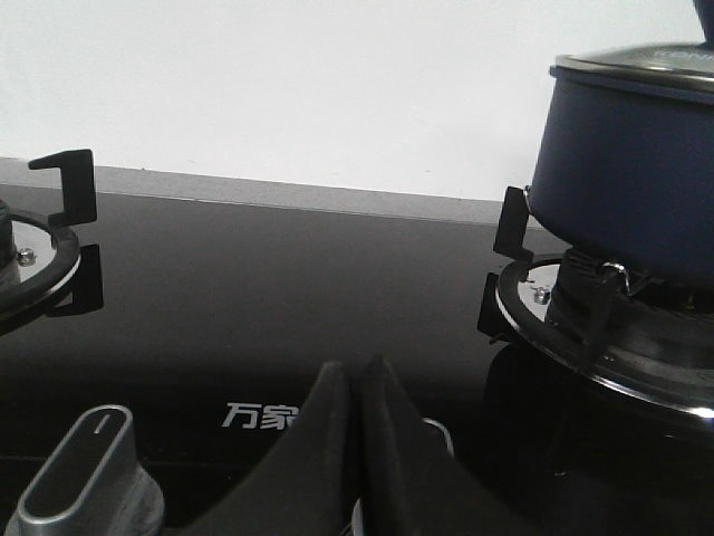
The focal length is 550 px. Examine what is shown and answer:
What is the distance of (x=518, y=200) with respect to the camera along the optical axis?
0.373 meters

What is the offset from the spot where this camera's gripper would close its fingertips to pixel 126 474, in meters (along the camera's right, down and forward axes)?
(-0.068, 0.034, 0.048)

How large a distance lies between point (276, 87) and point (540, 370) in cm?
36.2

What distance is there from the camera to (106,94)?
0.516 m

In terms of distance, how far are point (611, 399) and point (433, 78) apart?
35.5 centimetres

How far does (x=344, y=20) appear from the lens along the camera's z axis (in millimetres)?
506

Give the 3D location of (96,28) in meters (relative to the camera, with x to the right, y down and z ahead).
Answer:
(-0.232, -0.193, 0.494)

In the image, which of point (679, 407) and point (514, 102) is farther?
point (514, 102)

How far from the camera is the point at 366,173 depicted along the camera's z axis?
562mm

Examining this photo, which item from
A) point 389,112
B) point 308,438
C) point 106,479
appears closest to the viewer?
point 308,438

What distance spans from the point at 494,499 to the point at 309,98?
49.6 centimetres

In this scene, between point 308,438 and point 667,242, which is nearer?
point 308,438

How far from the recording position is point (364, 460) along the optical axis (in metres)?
0.102

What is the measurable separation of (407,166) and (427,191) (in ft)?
0.112

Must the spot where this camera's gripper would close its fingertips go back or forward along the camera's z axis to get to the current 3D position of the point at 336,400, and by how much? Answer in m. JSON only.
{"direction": "back", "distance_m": 0.022}

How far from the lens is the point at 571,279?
0.315 m

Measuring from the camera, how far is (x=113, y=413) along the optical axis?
170mm

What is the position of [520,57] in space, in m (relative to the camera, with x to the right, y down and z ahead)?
(0.156, -0.180, 0.530)

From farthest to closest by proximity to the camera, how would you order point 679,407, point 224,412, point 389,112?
1. point 389,112
2. point 679,407
3. point 224,412

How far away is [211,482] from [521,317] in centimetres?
19.1

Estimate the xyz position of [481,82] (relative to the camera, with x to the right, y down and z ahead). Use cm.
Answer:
(12.0, -15.8, 53.5)

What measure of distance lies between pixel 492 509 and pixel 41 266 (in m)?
0.331

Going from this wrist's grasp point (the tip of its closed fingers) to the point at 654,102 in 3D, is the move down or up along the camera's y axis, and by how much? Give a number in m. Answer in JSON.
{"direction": "up", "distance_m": 0.093}

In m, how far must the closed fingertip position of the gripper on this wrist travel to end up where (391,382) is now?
0.017

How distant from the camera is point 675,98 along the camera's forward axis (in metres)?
0.227

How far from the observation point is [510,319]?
319 mm

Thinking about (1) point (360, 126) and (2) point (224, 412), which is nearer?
(2) point (224, 412)
